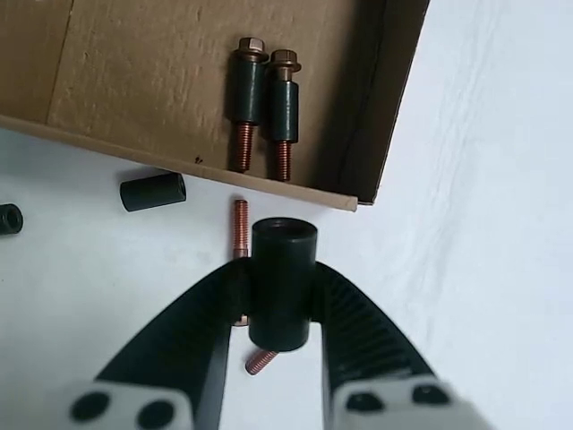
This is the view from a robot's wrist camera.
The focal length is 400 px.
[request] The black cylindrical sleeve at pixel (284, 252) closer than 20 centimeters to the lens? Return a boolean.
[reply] True
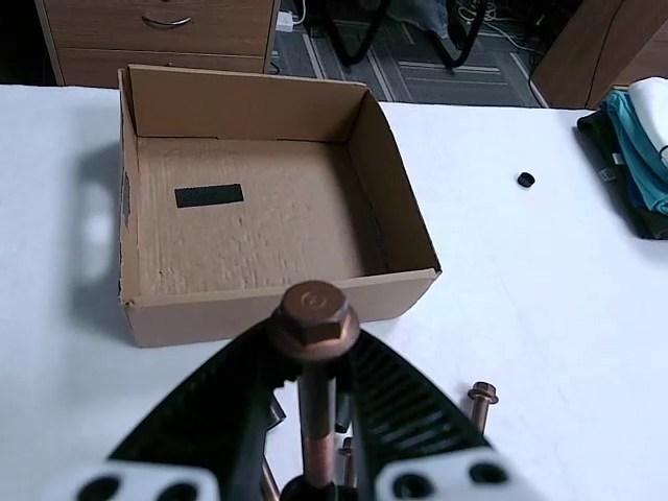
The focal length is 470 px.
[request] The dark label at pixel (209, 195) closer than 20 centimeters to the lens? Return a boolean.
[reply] False
